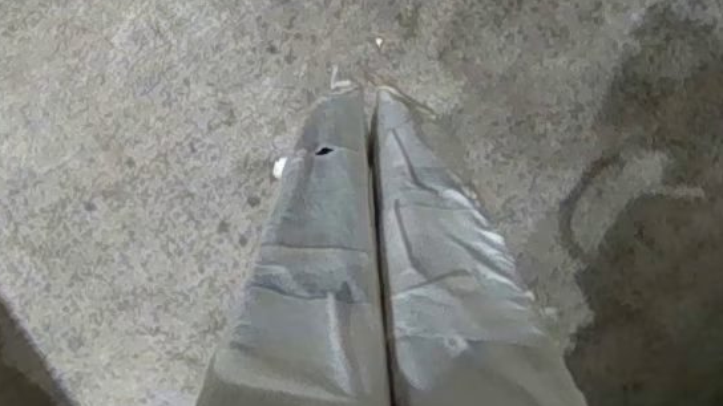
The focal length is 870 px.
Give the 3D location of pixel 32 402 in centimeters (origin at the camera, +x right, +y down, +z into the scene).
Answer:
(-21.4, 13.0, 54.4)

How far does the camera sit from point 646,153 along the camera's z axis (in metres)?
0.529

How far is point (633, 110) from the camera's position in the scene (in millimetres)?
523

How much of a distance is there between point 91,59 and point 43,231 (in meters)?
0.112

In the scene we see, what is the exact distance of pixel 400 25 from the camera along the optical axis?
1.651 feet

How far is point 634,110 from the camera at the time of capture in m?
0.523

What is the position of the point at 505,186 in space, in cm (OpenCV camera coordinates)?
(8.5, -1.0, 53.0)

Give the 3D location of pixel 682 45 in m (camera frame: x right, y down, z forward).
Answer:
(0.186, -0.092, 0.515)

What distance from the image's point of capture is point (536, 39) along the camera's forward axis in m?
0.510

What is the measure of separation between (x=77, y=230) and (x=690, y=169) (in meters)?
0.374

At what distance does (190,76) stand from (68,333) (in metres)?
0.183

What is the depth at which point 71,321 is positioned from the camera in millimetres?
533

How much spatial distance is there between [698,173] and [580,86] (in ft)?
0.296

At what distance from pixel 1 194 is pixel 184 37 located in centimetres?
15.0

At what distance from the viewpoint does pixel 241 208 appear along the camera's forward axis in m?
0.523

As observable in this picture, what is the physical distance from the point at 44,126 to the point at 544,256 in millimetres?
316

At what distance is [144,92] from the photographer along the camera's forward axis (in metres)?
0.503

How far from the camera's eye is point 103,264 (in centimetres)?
52.5
